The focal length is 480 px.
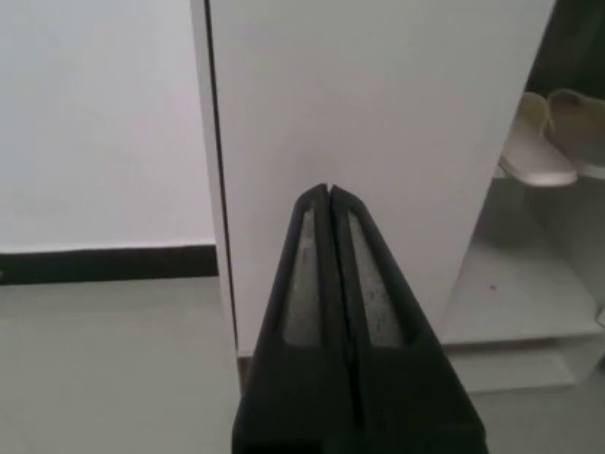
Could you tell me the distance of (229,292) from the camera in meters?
0.49

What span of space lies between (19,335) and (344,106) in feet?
2.30

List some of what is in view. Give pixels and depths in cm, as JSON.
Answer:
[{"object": "beige slippers", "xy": [563, 138], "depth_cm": 57.2}]

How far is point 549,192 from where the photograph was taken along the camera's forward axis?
2.583ft

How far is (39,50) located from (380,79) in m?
0.48

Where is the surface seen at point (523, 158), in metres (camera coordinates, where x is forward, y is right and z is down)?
(0.532, 0.246, -0.076)

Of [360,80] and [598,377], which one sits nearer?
[360,80]

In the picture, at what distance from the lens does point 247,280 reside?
19.25 inches

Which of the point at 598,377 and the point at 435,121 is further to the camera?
the point at 598,377

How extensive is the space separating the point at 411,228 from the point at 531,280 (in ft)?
1.13

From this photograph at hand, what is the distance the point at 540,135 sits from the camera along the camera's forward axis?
577 millimetres

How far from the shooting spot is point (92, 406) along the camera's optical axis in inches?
27.28

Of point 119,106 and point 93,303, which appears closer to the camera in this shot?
point 119,106

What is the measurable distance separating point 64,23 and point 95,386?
0.52 m

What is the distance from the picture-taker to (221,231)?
1.415 feet

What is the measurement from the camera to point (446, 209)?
18.48 inches

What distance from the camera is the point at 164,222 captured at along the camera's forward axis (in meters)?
0.80

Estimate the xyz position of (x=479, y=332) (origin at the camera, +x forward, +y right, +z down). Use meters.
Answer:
(0.648, 0.240, 0.144)
